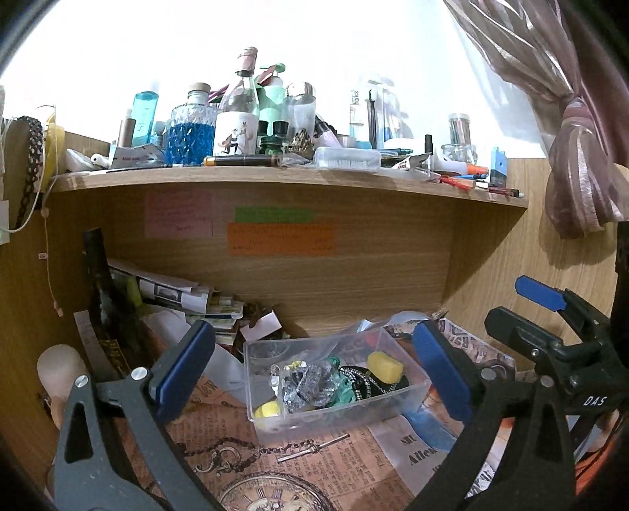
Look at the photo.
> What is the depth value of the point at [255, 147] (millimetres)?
251 mm.
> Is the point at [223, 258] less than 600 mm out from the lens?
Yes.
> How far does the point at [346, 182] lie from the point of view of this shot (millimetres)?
235 mm.
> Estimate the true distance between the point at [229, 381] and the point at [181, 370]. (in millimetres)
333 mm.
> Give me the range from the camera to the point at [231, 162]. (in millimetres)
209 mm.
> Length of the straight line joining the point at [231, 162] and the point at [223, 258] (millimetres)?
263 mm.
